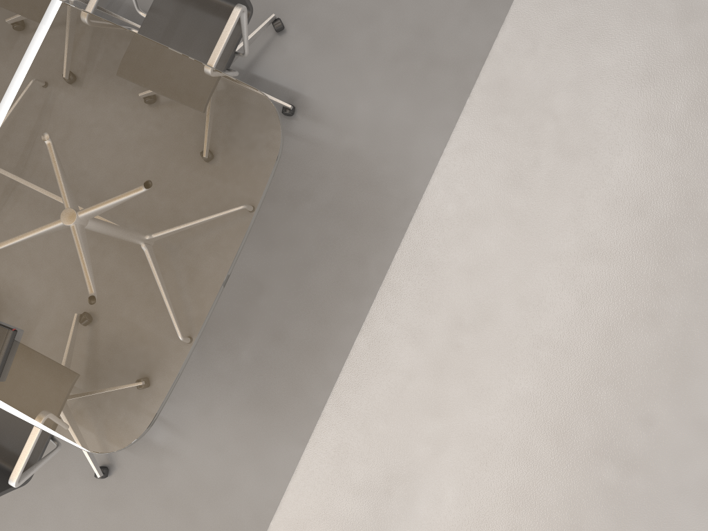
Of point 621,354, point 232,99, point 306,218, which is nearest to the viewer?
point 232,99

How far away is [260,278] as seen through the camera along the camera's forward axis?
2.72 metres

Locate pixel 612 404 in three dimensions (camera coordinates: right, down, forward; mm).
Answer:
(1035, 554, 2450)

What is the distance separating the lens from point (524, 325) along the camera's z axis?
8.32ft

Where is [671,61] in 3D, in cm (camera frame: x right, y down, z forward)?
(133, -85, 256)

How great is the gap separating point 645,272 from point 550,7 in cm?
121

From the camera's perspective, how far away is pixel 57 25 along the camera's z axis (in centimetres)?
219

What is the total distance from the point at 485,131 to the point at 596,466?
4.74 feet

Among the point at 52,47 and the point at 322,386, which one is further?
the point at 322,386

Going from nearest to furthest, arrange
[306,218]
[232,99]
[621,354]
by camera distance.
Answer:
[232,99], [621,354], [306,218]

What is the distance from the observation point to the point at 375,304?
264cm

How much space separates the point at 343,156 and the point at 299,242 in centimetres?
43

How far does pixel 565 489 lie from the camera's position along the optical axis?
2440mm

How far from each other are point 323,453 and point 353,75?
166 cm

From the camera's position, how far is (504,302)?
8.39ft

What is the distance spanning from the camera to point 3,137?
217cm

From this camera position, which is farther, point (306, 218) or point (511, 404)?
point (306, 218)

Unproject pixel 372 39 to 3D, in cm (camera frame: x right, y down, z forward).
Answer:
(8, -102, 276)

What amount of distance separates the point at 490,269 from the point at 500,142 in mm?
551

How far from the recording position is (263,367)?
267 centimetres

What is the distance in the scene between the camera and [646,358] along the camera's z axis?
2.45 metres

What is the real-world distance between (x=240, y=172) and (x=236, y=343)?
95cm
